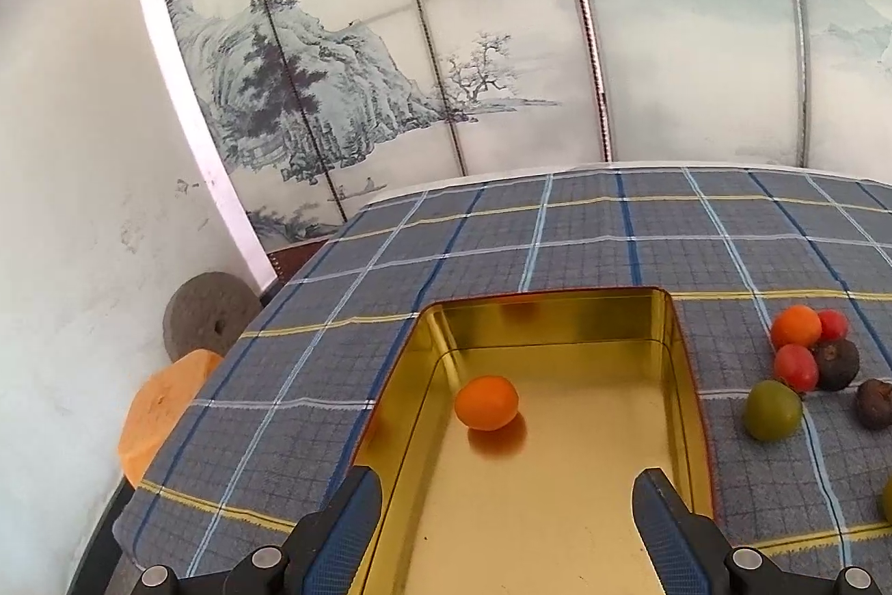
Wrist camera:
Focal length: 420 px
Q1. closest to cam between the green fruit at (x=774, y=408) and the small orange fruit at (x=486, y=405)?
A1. The green fruit

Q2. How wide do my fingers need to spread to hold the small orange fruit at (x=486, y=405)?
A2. 39 mm

